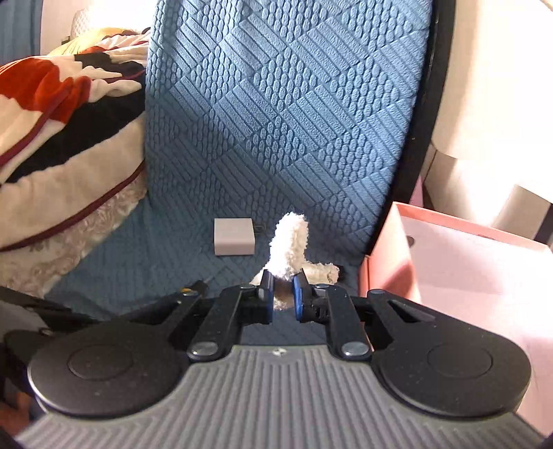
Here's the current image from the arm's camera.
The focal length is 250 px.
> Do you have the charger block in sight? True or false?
true
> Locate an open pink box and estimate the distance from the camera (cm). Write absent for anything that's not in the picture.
(459, 262), 28.0 cm
